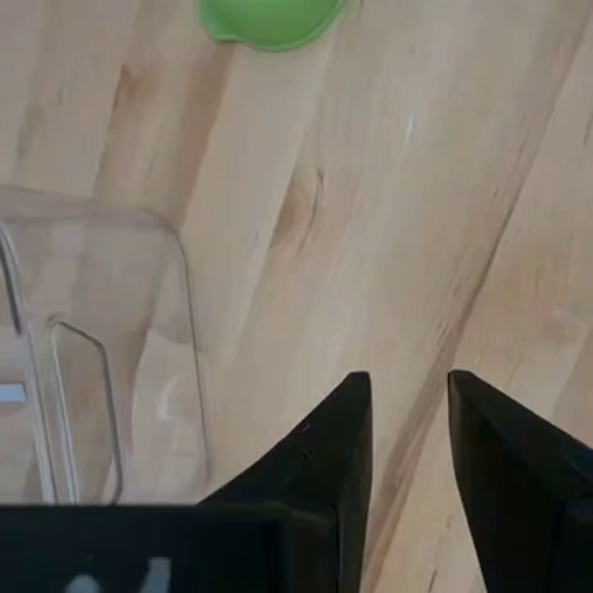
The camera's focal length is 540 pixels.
- To place a caption next to the green cup inside the gap between the green cup and the gripper, should it sit to the left or right of the green cup?
= right
- If the green cup slid a bit leftward in the camera's view, would the room between it and the gripper become larger or smaller?
= larger
